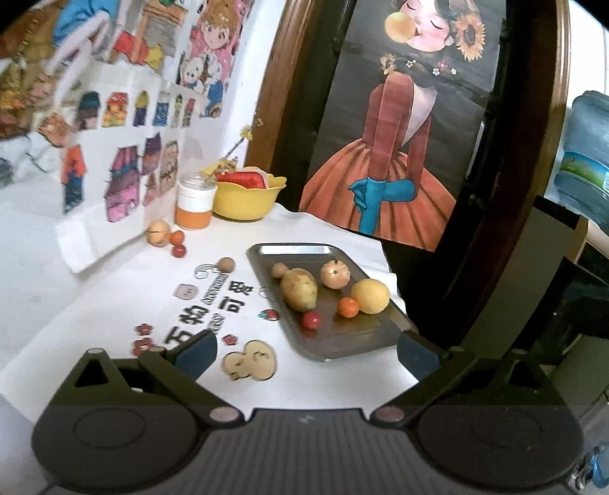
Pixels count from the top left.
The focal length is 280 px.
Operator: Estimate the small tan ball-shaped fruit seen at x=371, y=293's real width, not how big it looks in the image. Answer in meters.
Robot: 0.052
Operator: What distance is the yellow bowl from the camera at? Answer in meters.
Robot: 0.611
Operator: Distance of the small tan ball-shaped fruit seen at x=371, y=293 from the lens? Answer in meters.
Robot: 0.434
